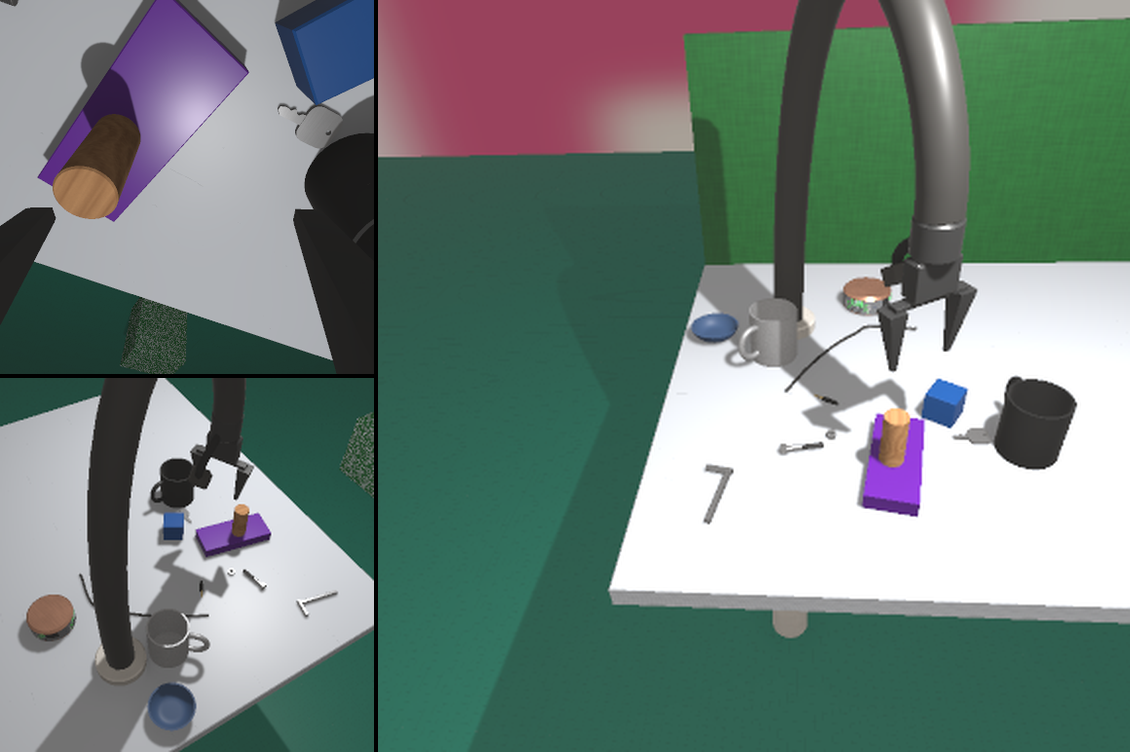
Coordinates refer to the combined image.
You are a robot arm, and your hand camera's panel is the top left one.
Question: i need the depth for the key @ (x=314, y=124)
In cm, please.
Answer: 21.1 cm, roughly.

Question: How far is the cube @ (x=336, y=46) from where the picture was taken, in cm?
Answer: 14.9 cm from the camera.

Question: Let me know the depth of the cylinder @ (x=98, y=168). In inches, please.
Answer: The camera is 5.5 in from the cylinder @ (x=98, y=168).

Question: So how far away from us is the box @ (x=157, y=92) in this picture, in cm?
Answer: 18.5 cm from the camera.

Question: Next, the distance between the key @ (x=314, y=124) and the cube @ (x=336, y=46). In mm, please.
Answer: Straight line: 70 mm.

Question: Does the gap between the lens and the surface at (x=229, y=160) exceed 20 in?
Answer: no

